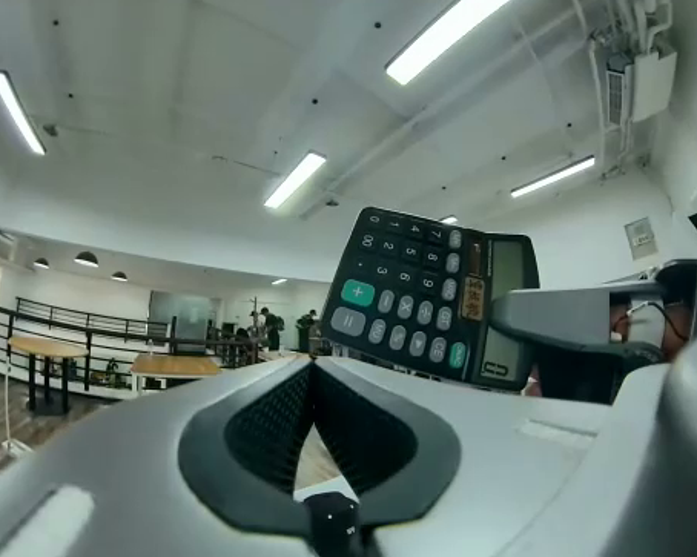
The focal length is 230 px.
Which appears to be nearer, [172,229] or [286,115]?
[286,115]

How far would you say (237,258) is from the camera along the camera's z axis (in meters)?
3.544

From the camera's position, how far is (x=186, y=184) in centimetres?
301.4

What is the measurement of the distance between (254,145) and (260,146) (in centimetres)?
8.6

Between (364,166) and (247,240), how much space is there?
229.0 centimetres

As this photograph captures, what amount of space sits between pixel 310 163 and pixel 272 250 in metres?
2.377

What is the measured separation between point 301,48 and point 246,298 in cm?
574.0

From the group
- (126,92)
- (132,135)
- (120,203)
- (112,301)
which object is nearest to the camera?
(126,92)

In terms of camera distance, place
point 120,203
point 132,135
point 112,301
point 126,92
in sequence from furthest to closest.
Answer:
point 112,301 > point 120,203 > point 132,135 > point 126,92

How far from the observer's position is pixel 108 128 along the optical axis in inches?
64.29

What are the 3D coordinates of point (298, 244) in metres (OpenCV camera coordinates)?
(-0.962, -0.649, 4.372)

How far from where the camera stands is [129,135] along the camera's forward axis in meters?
1.888

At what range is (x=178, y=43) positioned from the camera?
42.48 inches

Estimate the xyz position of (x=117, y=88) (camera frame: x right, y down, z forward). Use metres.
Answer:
(-2.462, -2.013, 1.217)

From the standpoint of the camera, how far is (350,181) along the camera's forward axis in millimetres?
3348

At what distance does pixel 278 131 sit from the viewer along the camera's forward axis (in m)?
2.403

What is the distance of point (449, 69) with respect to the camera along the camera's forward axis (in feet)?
5.445

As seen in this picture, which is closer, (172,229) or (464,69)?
(464,69)

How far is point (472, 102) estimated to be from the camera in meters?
1.974

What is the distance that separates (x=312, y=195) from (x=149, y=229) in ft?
8.916

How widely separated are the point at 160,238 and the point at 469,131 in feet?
14.760

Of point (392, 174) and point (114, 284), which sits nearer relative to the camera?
point (392, 174)

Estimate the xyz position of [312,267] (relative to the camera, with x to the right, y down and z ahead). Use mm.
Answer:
(-705, -205, 4515)
